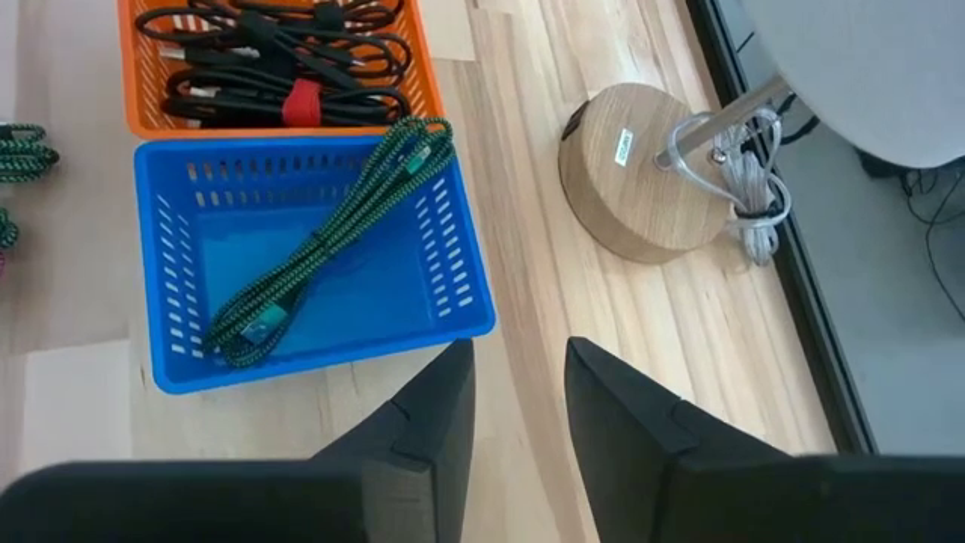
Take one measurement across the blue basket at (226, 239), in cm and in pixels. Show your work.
Real size ≈ 14.8 cm
Edge pixels: (145, 269), (475, 240)
Size in pixels = √((475 - 145)² + (269 - 240)²) = 331 px
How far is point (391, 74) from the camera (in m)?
0.291
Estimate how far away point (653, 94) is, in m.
0.386
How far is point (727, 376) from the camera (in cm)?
37.6
